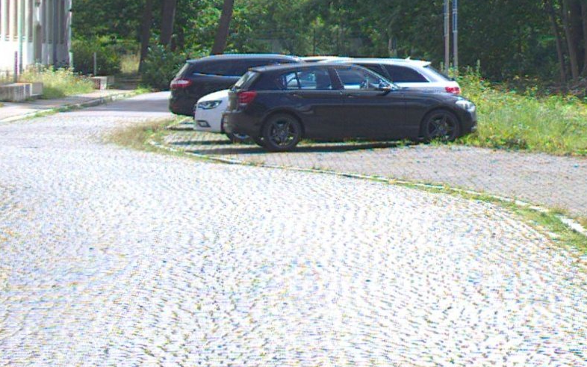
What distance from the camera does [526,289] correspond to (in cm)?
1769

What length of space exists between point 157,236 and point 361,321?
6845 mm

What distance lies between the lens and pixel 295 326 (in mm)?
14693

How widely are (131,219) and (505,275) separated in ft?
20.9

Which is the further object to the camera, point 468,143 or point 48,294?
point 468,143

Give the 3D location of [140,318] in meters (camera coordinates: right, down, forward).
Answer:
(-0.90, 0.78, 15.05)

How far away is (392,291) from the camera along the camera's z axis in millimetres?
17051

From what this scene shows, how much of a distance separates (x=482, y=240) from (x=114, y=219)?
396 cm

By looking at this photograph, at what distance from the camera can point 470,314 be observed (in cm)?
1573

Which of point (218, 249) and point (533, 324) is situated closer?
point (533, 324)

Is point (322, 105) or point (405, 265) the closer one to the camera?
point (405, 265)

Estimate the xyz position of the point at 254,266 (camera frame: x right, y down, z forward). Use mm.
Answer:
(-281, 594, 18524)

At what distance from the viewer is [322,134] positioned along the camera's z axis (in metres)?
42.4

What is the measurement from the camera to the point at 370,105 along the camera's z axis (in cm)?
4255

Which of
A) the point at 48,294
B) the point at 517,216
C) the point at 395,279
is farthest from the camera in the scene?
the point at 517,216

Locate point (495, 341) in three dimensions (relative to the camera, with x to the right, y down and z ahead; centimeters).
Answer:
(112, 87, 1424)

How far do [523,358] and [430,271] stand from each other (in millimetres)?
5344

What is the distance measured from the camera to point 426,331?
1455 centimetres

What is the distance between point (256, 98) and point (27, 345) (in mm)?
29053

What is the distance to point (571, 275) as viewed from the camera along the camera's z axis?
1896cm

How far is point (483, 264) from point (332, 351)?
21.0 feet

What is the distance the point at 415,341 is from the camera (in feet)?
46.0

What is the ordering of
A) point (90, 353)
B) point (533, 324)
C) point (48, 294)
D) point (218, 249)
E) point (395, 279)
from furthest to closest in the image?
point (218, 249) > point (395, 279) > point (48, 294) > point (533, 324) > point (90, 353)
